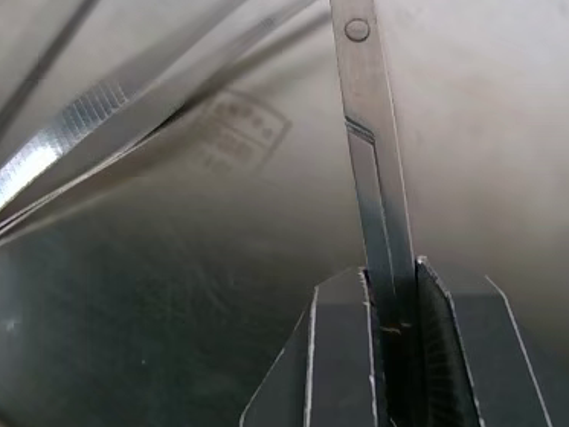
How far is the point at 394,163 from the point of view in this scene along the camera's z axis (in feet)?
0.365

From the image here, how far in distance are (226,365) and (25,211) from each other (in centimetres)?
5.7

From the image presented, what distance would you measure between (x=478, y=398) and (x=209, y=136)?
0.087m

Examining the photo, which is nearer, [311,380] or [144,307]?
[311,380]

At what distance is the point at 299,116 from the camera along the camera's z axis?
127 mm

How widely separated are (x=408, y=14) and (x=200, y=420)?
9.7cm

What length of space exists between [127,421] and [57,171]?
0.057 m

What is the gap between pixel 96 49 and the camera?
0.484ft

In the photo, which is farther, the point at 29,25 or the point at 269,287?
the point at 29,25

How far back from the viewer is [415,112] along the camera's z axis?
0.419 ft

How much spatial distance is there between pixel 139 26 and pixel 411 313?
0.098 metres

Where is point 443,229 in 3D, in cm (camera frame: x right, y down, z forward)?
(3.1, 0.3, 11.7)

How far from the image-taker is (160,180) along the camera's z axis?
0.131 metres

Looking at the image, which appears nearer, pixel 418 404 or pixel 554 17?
pixel 418 404

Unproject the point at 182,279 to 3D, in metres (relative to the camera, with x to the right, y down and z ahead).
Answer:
(-0.020, 0.013, 0.121)

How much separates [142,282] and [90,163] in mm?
31

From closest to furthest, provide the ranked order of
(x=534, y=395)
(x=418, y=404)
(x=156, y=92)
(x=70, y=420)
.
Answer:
1. (x=534, y=395)
2. (x=418, y=404)
3. (x=70, y=420)
4. (x=156, y=92)

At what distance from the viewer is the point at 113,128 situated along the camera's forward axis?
0.138 meters

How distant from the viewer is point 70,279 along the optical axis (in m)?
0.124

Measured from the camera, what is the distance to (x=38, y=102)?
144 mm

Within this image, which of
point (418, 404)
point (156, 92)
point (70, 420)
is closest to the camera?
point (418, 404)

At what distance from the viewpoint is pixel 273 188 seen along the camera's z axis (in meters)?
0.125

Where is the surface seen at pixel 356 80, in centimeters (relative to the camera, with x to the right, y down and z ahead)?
(1.4, -2.6, 11.9)
